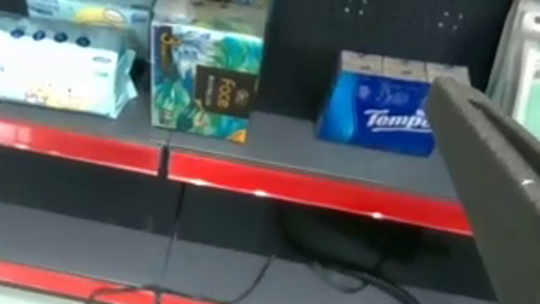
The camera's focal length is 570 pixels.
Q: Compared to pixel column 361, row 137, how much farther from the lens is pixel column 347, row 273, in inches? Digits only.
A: 11.1
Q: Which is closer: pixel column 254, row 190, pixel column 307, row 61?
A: pixel column 254, row 190
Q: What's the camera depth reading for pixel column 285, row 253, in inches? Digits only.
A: 41.7
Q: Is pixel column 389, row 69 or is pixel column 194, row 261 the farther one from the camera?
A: pixel column 194, row 261
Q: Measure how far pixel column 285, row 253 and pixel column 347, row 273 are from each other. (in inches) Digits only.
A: 4.4
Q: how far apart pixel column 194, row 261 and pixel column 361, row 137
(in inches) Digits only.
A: 15.9
